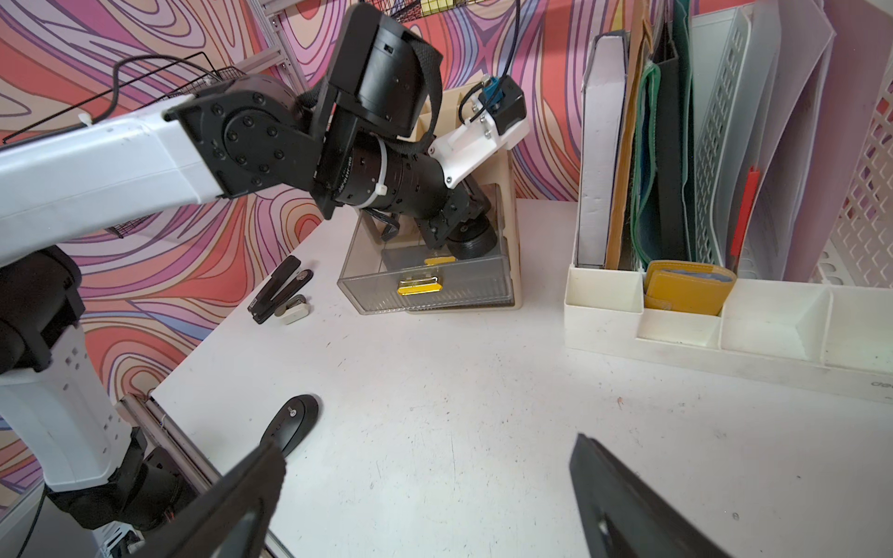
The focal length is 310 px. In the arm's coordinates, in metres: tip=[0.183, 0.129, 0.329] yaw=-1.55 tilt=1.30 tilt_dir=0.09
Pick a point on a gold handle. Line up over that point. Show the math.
Gold handle: at (419, 287)
Spot straight below the gripper: below the picture
Gap right in the picture ≈ -0.048 m
Gap up in the picture ≈ 0.205 m
Picture right, in the arm's axes = (cos(yaw), sin(yaw)) = (cos(-1.55), sin(-1.55)) = (0.021, -1.000)
Picture up, in the arm's axes = (-sin(yaw), cos(yaw)) = (1.000, 0.021)
Move = gap right × picture right + gap up × picture up = -0.048 × (0.021, -1.000) + 0.205 × (1.000, 0.021) = (0.204, 0.052) m
Target = tip + move = (0.183, 0.129) + (0.204, 0.052) = (0.387, 0.181) m
Length of the move = √(0.204² + 0.052²) = 0.211 m
Lined up before moving (within 0.02 m)? 0.211 ≥ 0.02, so no
